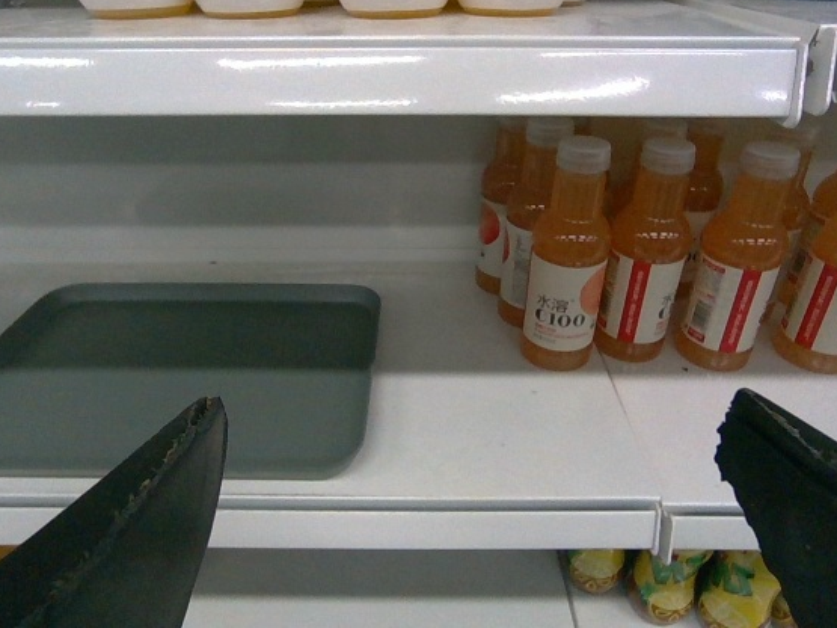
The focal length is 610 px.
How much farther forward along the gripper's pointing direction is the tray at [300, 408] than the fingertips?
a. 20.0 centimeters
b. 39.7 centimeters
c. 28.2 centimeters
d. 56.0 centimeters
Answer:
c
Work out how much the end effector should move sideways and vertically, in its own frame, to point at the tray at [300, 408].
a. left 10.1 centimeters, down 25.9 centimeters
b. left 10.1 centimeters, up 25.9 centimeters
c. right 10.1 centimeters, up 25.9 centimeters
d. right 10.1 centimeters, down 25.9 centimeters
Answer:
a
